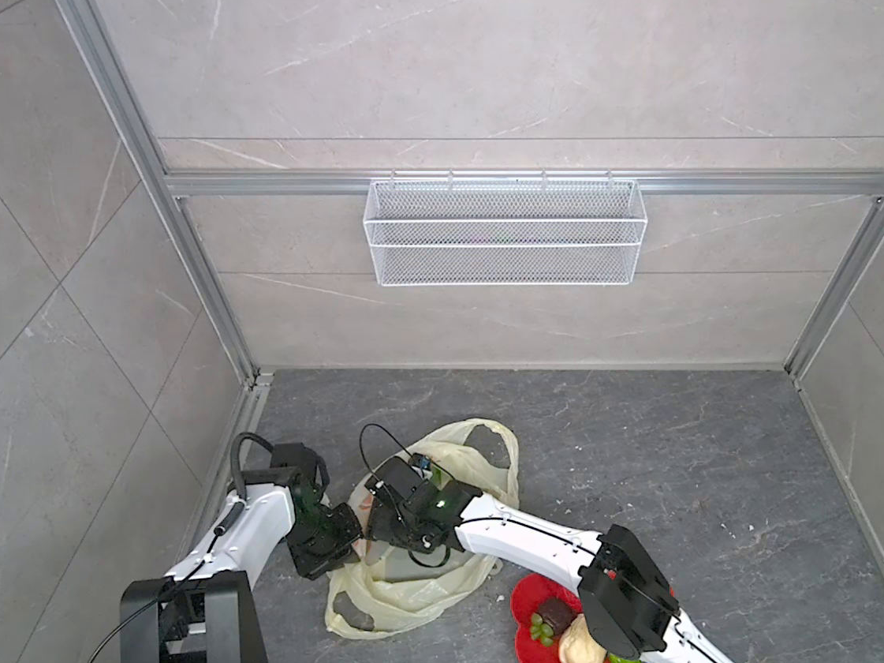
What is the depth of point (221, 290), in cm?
110.1
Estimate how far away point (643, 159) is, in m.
0.915
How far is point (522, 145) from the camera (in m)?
0.898
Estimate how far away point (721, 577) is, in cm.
93.7
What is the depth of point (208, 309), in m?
1.101
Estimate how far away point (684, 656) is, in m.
0.637
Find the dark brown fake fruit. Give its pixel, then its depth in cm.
(558, 612), 84.0 cm
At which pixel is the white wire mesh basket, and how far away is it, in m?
(412, 241), 0.952 m
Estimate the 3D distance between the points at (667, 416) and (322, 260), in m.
0.728
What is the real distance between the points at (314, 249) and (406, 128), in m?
0.283
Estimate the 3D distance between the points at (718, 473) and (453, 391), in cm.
53.7
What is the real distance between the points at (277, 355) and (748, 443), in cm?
98.2
